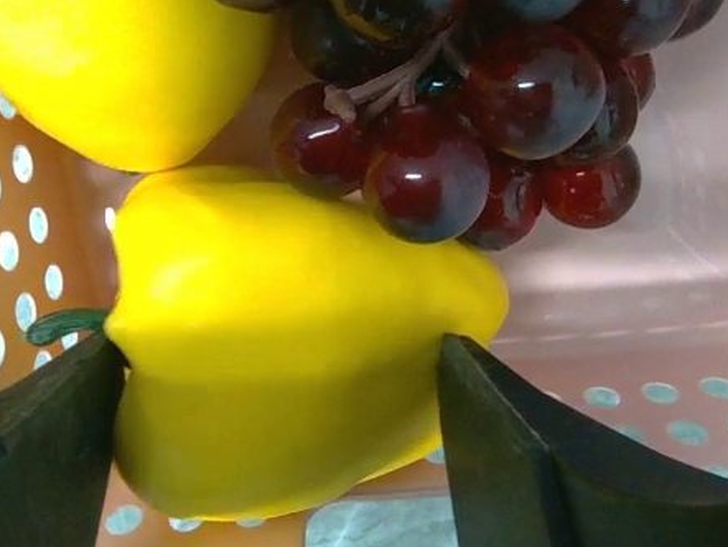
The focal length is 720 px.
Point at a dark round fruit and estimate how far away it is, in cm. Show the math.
Pixel: (429, 170)
Endpoints: (417, 242), (438, 110)
Apparent size = √((438 − 417)² + (242 − 110)²) = 134 px
True size ≈ 2.0 cm
Distance = focal length × true size / apparent size = 720 × 2.0 / 134 = 10.7 cm
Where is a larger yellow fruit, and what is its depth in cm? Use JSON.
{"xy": [122, 60], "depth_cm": 11.7}
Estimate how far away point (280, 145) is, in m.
0.120
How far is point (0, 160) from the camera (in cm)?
15.1
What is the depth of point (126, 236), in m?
0.125
